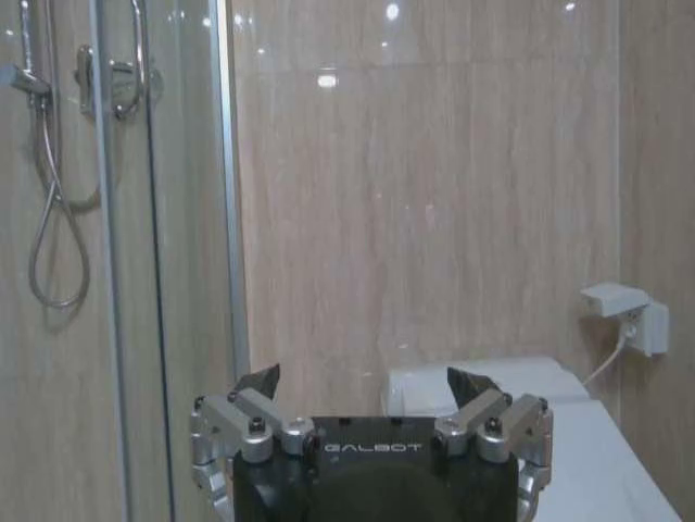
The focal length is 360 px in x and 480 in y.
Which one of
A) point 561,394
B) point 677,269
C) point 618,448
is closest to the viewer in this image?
point 618,448

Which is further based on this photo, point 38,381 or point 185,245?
point 38,381

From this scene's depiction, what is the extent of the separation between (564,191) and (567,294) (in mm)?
211

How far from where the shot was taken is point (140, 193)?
577 mm

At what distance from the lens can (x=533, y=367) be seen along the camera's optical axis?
0.831 meters

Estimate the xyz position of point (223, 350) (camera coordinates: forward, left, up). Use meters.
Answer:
(0.929, 0.339, -0.170)

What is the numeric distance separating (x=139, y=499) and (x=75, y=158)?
0.760 m

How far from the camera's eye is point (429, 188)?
0.982 m

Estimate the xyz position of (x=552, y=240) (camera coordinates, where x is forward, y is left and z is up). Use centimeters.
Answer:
(96.2, -55.4, 5.0)

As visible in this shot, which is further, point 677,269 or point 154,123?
point 677,269

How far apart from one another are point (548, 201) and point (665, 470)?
579 mm

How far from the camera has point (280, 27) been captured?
997 mm

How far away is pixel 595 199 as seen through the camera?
95.4 centimetres

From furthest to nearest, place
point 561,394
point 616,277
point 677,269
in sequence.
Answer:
point 616,277, point 677,269, point 561,394

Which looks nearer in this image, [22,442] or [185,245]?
[185,245]

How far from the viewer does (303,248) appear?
981 mm

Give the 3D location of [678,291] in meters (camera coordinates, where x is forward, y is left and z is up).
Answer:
(0.835, -0.785, -0.049)

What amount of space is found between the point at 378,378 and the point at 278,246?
0.390m

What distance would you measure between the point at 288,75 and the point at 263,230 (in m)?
0.337

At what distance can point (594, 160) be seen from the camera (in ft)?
3.135

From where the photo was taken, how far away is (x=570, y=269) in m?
0.957

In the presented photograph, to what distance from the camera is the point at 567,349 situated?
3.122 feet

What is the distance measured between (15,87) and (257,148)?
24.03 inches
